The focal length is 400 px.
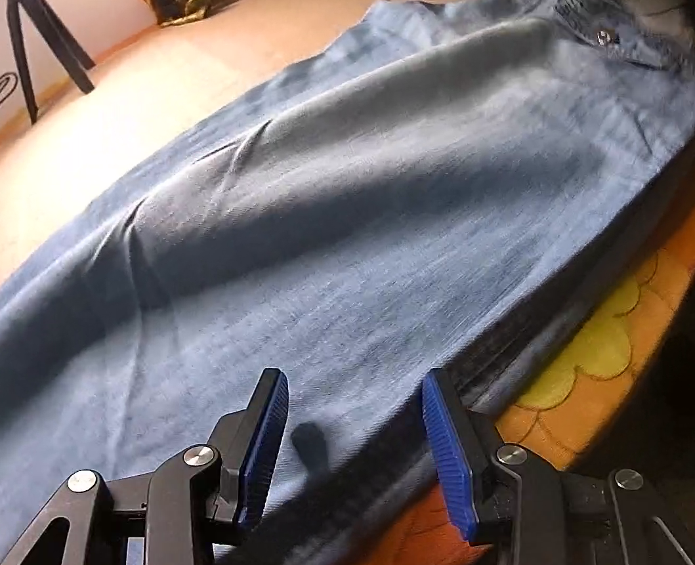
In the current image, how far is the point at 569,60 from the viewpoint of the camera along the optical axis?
0.661 ft

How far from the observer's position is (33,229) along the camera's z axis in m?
0.20

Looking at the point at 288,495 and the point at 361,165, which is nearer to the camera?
the point at 288,495

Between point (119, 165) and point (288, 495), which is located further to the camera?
point (119, 165)

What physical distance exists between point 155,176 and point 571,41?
285 mm

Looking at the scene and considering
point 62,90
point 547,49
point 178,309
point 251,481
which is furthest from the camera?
point 62,90

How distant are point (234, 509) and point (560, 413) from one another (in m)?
0.10

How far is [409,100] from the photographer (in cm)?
17.6

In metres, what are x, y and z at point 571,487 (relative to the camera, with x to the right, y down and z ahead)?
(0.045, 0.042, 0.065)

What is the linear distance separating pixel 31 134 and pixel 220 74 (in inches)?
8.89

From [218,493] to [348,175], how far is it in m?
0.12

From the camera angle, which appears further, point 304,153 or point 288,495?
point 304,153

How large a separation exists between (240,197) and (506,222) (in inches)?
4.04

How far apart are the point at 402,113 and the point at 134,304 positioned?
0.470 feet

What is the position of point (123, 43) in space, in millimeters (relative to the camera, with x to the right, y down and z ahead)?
(-276, -288, 368)

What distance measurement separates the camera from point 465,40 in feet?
0.62

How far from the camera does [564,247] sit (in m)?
0.13

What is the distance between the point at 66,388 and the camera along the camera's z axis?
0.13m

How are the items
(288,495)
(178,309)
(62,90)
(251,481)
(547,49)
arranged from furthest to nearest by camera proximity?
(62,90), (547,49), (178,309), (288,495), (251,481)

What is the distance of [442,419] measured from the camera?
0.09 metres

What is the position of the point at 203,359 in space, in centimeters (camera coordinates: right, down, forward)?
(-5.0, 2.7, 13.0)

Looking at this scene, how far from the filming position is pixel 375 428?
11.1 centimetres

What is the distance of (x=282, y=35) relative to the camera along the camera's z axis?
0.29 m
